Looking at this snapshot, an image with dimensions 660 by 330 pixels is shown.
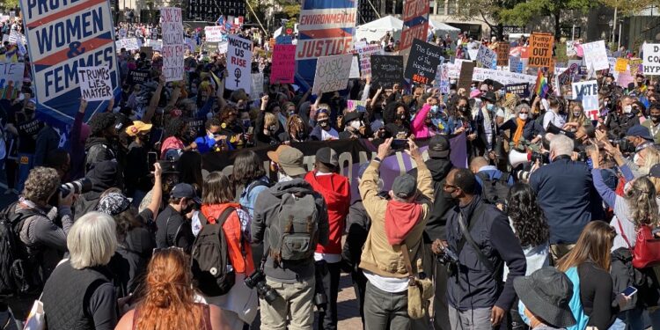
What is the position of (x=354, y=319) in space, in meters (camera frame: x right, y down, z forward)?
(0.21, 1.37, 8.10)

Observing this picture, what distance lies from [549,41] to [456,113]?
349 inches

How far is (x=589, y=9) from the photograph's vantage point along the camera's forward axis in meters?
62.2

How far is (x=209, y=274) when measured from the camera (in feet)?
19.7

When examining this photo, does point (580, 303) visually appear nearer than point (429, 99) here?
Yes

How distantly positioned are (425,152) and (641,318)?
13.5 ft

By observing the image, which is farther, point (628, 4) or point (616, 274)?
point (628, 4)

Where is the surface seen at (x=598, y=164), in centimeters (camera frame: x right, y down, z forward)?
(227, -1, 769)

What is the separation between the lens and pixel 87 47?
35.2ft

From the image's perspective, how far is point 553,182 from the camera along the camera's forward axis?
7.57 metres

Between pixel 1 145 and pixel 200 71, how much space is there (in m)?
8.59

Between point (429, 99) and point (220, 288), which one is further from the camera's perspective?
point (429, 99)

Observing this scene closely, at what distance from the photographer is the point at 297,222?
618 cm

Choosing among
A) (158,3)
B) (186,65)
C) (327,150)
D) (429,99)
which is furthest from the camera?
(158,3)

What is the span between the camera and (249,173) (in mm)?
7195

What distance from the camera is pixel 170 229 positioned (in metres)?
6.16

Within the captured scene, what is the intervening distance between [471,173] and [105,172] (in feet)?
9.63

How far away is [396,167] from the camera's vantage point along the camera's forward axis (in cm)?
911

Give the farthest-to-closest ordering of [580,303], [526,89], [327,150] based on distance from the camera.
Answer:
[526,89] > [327,150] > [580,303]

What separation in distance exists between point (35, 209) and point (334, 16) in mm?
10644

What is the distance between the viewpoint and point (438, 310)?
7.29 metres

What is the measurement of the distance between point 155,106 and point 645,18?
57663 mm

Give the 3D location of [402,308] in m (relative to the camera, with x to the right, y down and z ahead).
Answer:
(0.51, 1.00, 6.38)
